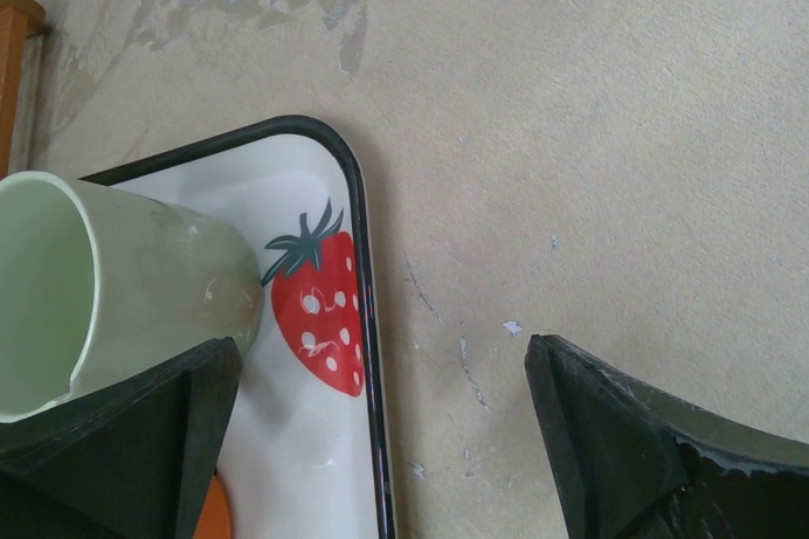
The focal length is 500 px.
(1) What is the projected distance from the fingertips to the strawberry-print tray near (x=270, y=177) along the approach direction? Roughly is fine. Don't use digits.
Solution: eleven centimetres
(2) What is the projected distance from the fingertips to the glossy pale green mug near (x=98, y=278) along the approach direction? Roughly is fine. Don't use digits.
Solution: two centimetres
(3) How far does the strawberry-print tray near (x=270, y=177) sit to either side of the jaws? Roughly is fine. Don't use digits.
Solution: left six centimetres
